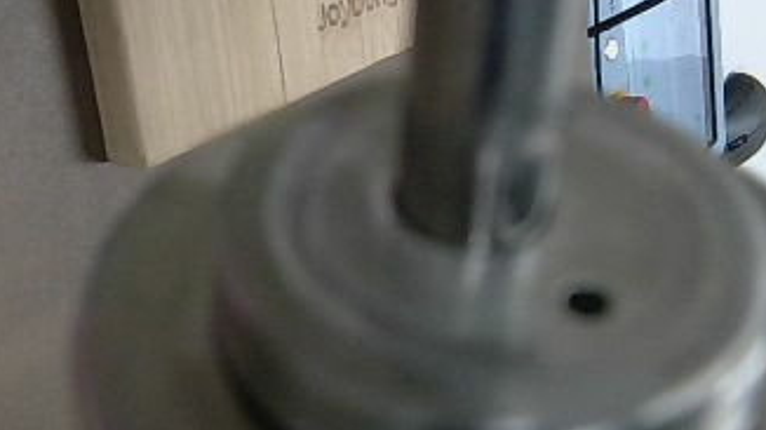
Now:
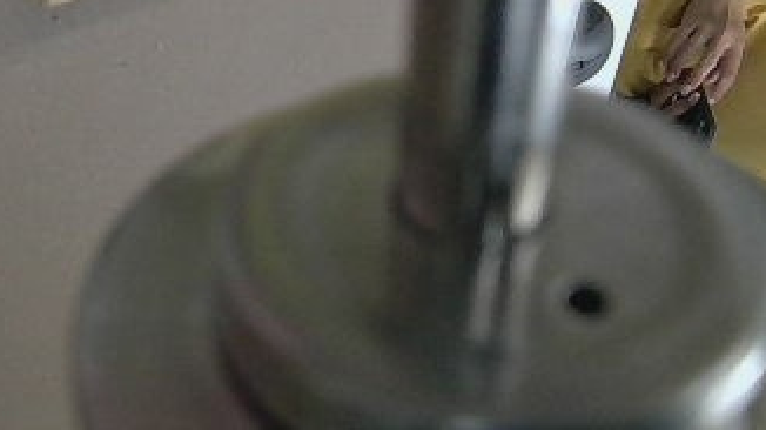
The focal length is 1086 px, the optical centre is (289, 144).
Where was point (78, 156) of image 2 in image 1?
hidden
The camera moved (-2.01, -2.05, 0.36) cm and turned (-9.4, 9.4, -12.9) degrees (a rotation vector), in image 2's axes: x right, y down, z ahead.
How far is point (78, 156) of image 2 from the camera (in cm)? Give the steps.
Match in image 1: hidden, so can't triangulate
Depth by eye ≈ 35.5 cm
